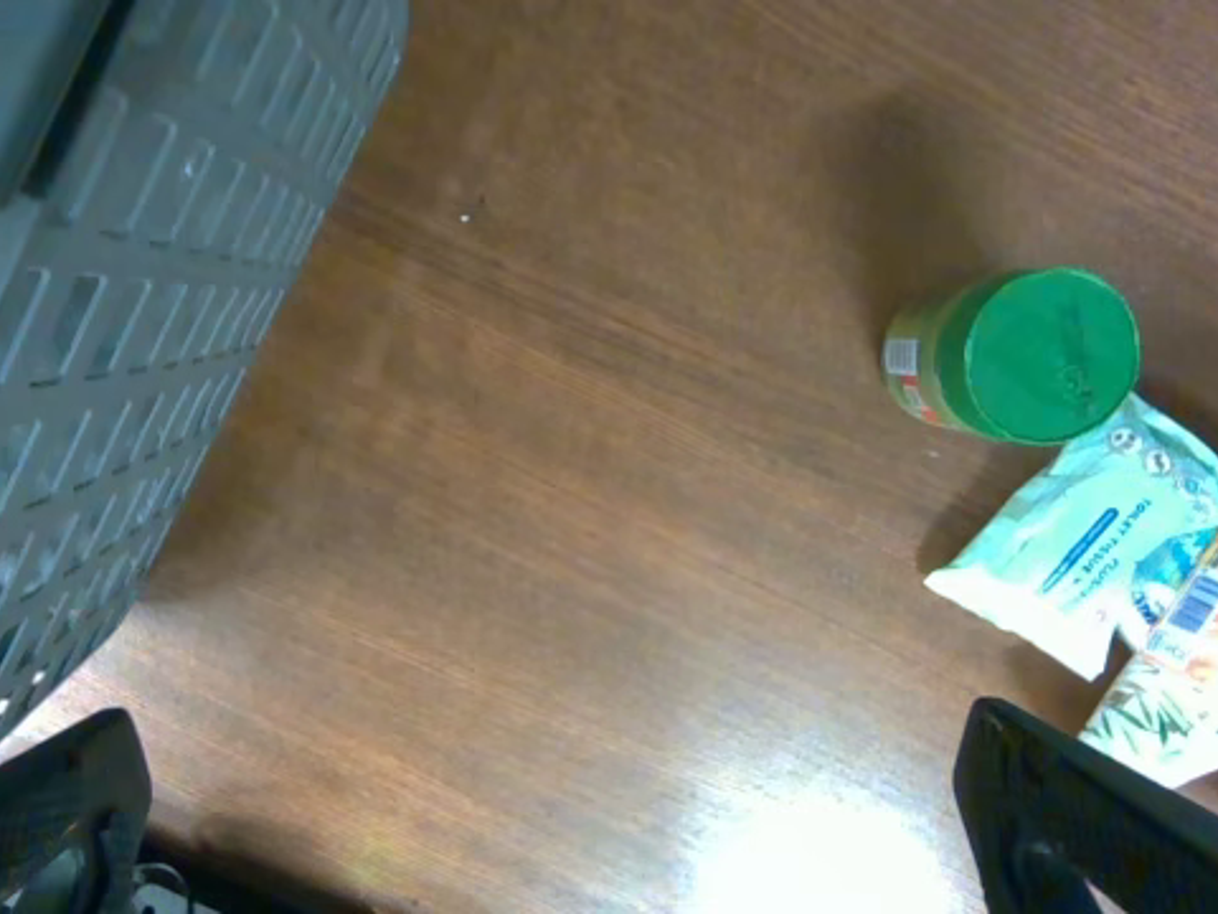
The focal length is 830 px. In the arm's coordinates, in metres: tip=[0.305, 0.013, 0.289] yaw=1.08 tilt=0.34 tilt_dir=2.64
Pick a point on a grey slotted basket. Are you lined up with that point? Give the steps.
Grey slotted basket: at (67, 326)
Spot straight below the gripper: (555, 460)
Offset right in the picture ≈ -0.105 m
Offset up in the picture ≈ 0.052 m
Picture right, in the arm's axes = (cos(yaw), sin(yaw)) = (cos(1.08), sin(1.08)) = (0.471, 0.882)
Picture up, in the arm's axes = (-sin(yaw), cos(yaw)) = (-0.882, 0.471)
Move = offset right × picture right + offset up × picture up = -0.105 × (0.471, 0.882) + 0.052 × (-0.882, 0.471) = (-0.095, -0.068) m
Goal = tip + move = (0.305, 0.013) + (-0.095, -0.068) = (0.210, -0.055) m
Length of the move = √((-0.095)² + (-0.068)²) = 0.117 m
Lined up (within 0.02 m)? 0.117 ≥ 0.02, so no
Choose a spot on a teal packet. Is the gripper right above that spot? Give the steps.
Teal packet: at (1132, 491)
Spot straight below the gripper: (555, 460)
Offset right in the picture ≈ 0.245 m
Offset up in the picture ≈ -0.006 m
Picture right, in the arm's axes = (cos(yaw), sin(yaw)) = (cos(1.08), sin(1.08)) = (0.471, 0.882)
Picture up, in the arm's axes = (-sin(yaw), cos(yaw)) = (-0.882, 0.471)
Move = offset right × picture right + offset up × picture up = 0.245 × (0.471, 0.882) + (-0.006) × (-0.882, 0.471) = (0.121, 0.213) m
Goal = tip + move = (0.305, 0.013) + (0.121, 0.213) = (0.426, 0.226) m
Length of the move = √(0.121² + 0.213²) = 0.245 m
Lined up (within 0.02 m)? 0.245 ≥ 0.02, so no
